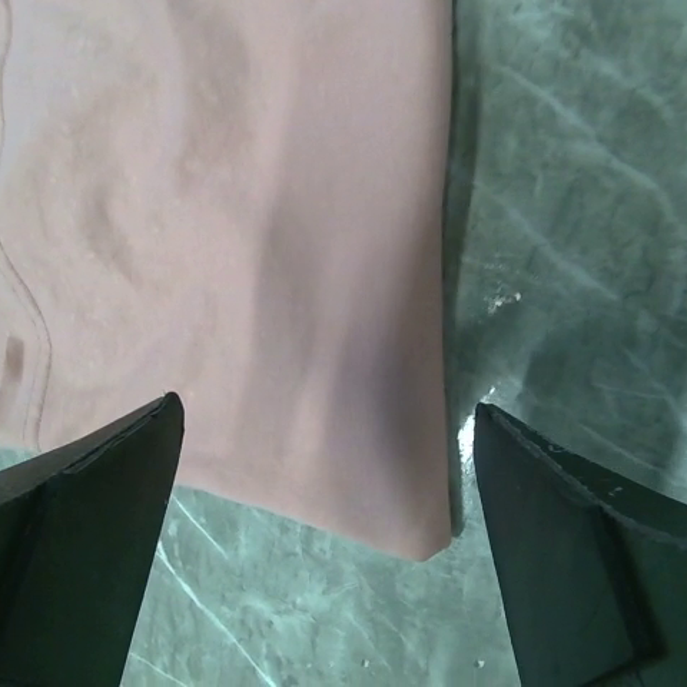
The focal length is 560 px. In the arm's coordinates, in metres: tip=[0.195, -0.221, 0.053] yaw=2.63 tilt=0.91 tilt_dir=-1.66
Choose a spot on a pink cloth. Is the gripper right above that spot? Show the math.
Pink cloth: at (181, 196)
Where the gripper would land: (376, 396)
Error right in the image ≈ -0.073 m
Error up in the image ≈ 0.066 m
Image right, in the arm's axes = (cos(yaw), sin(yaw)) = (cos(2.63), sin(2.63)) = (-0.872, 0.490)
Image up, in the arm's axes = (-sin(yaw), cos(yaw)) = (-0.490, -0.872)
Move = error right × image right + error up × image up = -0.073 × (-0.872, 0.490) + 0.066 × (-0.490, -0.872) = (0.031, -0.093) m
Goal = tip + move = (0.195, -0.221) + (0.031, -0.093) = (0.226, -0.314) m
Distance to move = √(0.031² + (-0.093)²) = 0.098 m
Lined up (within 0.02 m)? 0.098 ≥ 0.02, so no
